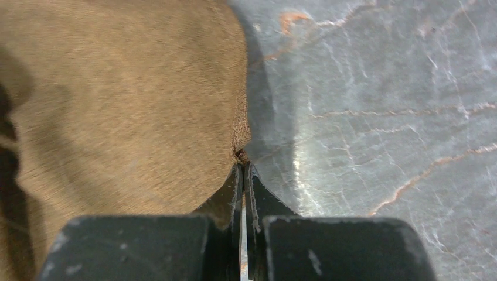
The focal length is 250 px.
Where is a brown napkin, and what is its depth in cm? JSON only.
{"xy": [123, 69], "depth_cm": 16.1}
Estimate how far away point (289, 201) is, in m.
0.174
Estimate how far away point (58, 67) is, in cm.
16.2
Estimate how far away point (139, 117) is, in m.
0.165
